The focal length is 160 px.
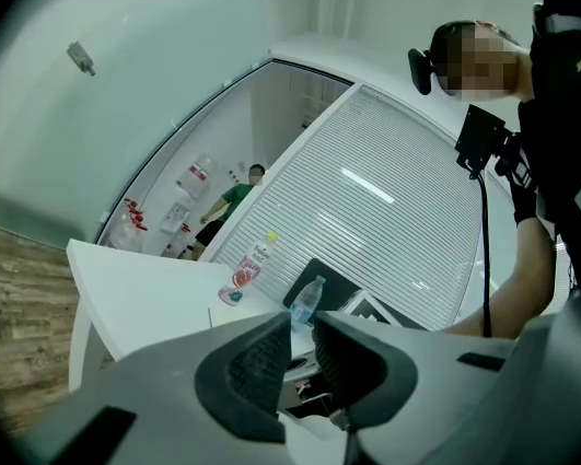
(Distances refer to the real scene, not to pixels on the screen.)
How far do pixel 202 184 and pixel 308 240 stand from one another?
1491mm

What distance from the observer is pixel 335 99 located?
207.1cm

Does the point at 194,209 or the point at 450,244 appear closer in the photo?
the point at 450,244

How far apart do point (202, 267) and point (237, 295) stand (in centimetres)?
18.7

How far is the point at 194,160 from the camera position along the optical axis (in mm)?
1578

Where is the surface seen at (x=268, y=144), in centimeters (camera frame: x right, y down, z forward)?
(-38.7, -149.0, 261.3)

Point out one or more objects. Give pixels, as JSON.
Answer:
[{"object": "table", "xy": [140, 300]}]

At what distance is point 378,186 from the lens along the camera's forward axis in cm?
80.0

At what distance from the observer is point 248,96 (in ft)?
5.381

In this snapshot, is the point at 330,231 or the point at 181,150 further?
the point at 181,150

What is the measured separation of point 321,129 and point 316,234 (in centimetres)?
66.6

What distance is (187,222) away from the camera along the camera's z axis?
193.9cm

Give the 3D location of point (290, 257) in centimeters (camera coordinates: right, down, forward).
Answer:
(-0.1, 11.4, 74.4)

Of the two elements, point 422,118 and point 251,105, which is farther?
point 251,105

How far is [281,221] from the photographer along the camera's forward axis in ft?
2.579

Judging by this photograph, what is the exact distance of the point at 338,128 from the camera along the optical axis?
90.9 centimetres

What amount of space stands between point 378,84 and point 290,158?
3.629ft

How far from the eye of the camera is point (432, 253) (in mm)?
694
